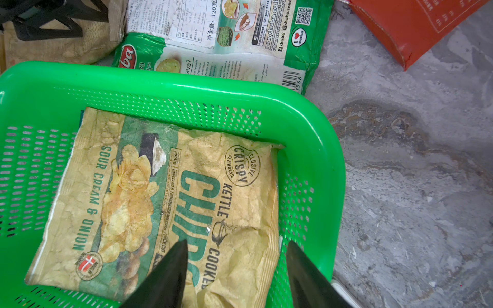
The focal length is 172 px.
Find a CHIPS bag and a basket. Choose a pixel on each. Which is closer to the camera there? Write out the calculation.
CHIPS bag: pixel (133, 199), depth ≈ 21.5 cm
Basket: pixel (187, 82), depth ≈ 14.3 cm
Compare the depths: 14.3 < 21.5
Closer: basket
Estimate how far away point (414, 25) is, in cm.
18.4
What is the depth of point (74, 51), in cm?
25.6
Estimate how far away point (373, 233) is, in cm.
20.2
